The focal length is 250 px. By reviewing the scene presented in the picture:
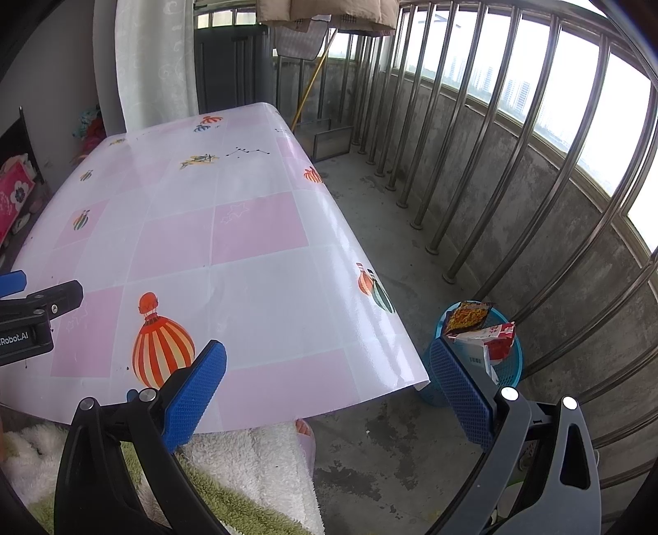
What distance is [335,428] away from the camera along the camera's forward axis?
0.528 m

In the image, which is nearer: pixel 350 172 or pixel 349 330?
pixel 349 330

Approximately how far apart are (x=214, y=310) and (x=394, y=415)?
1.847ft

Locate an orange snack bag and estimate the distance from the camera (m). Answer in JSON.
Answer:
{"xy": [467, 316], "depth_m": 0.540}

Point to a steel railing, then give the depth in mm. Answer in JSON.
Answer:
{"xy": [473, 165], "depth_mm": 668}

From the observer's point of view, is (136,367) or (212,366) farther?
(136,367)

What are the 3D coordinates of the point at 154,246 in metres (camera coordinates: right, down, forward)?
(-0.186, -0.027, 0.228)

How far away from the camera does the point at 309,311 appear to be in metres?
0.196

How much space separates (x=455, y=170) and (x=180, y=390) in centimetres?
100.2

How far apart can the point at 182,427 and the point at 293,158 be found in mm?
376

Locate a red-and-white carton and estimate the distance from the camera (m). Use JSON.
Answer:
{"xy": [496, 338], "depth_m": 0.410}

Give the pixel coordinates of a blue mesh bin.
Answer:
(510, 362)

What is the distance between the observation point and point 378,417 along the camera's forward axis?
0.552 meters

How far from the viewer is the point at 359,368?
0.169 meters

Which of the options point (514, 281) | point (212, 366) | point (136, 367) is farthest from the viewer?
point (514, 281)

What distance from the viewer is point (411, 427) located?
53.5cm

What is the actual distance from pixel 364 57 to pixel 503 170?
122.8 cm

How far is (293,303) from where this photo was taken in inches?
7.85

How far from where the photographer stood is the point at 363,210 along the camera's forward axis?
1.090 m

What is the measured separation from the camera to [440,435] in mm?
520

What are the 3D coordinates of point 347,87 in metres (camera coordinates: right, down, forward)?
(0.141, -1.284, 1.422)
